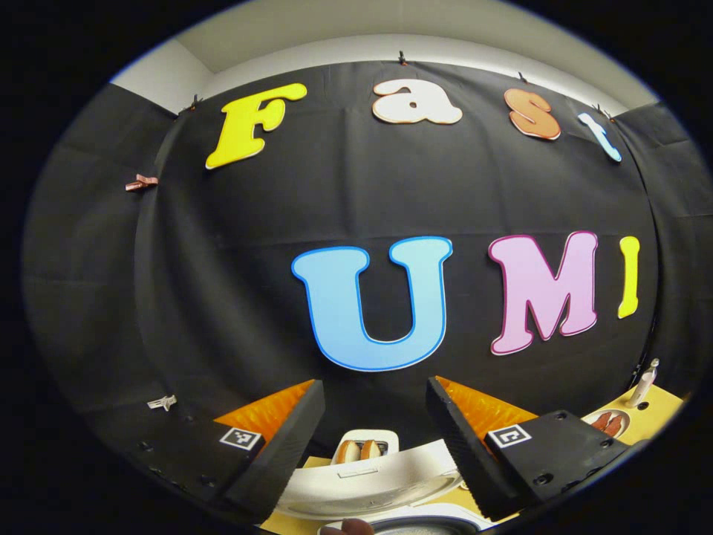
1. how far apart the spot at 515,235 and the spot at 376,183
In meters, please. Roughly is fine. Just the number.
0.32
2. How far back from the lens is the spot at 343,206, in meters? Roughly is fine. Just the number.
0.47
3. Checking: how far is the spot at 515,235 from my camera right now, in meters? Roughly is fine. Just the number.
0.42
4. What's the range from the camera to the spot at 394,211, in meters? Roughly is fine. Just the number.
0.46
5. Give me the depth of the spot at 296,254. In meters, please. Roughly is fine. Just the number.
0.48
6. What's the depth of the spot at 191,145 in this frame, in meters? Roughly is fine. Just the number.
0.51
